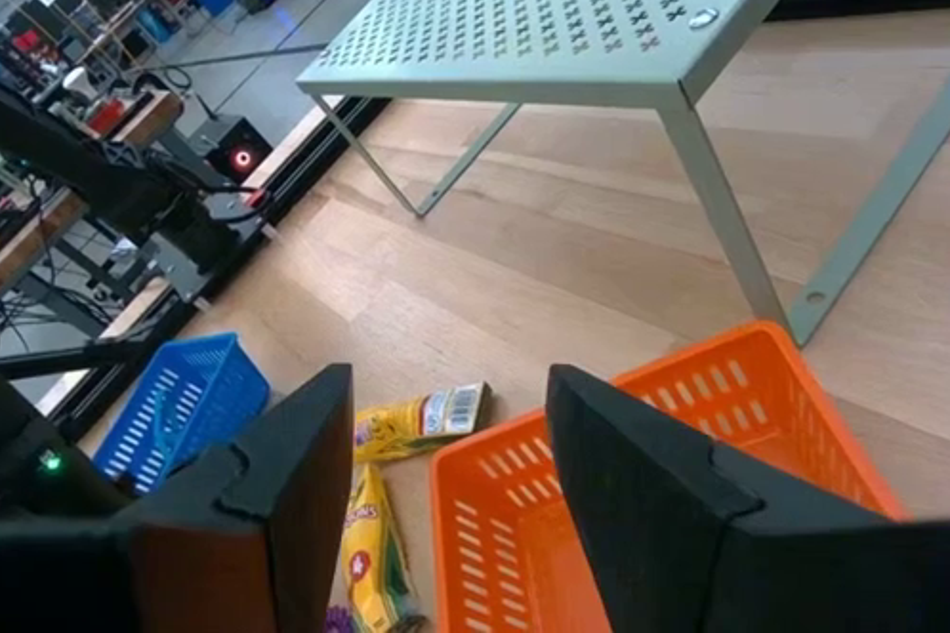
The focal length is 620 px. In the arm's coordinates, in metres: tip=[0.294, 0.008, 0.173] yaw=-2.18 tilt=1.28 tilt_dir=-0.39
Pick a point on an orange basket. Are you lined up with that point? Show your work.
Orange basket: pixel (533, 542)
Where the gripper would land if lowered straight down: below the picture
Gap right in the picture ≈ -0.073 m
Gap up in the picture ≈ 0.066 m
Picture right, in the arm's axes = (cos(yaw), sin(yaw)) = (cos(-2.18), sin(-2.18)) = (-0.572, -0.820)
Picture up, in the arm's axes = (-sin(yaw), cos(yaw)) = (0.820, -0.572)
Move = gap right · picture right + gap up · picture up = -0.073 · (-0.572, -0.820) + 0.066 · (0.820, -0.572) = (0.096, 0.022) m
Target = tip + move = (0.294, 0.008) + (0.096, 0.022) = (0.390, 0.030) m
Length of the move = √(0.096² + 0.022²) = 0.098 m
Lined up (within 0.02 m)? 0.098 ≥ 0.02, so no
